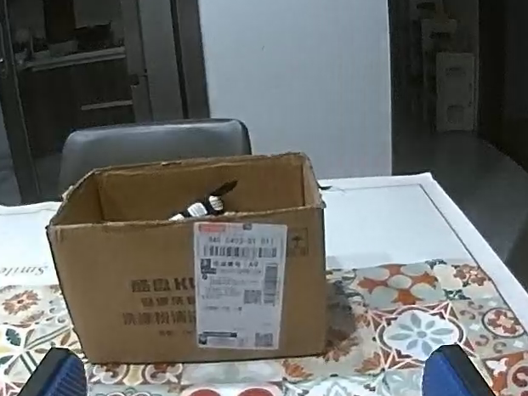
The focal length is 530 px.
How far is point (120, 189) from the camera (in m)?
0.557
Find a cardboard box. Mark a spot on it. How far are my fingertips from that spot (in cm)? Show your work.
Where the fingertips would meet: pixel (256, 354), depth ~ 12.9 cm
Cardboard box: pixel (128, 267), depth ~ 43.1 cm
Ahead = object depth - fingertip depth = 43.1 - 12.9 = 30.2 cm
Right of the fingertips ~ -10.5 cm
Down from the fingertips ~ 1.2 cm
Distance = sqrt(ahead**2 + right**2 + down**2) = sqrt(30.2**2 + (-10.5)**2 + 1.2**2) = 32.0 cm
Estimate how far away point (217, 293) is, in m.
0.440
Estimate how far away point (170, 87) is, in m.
1.773
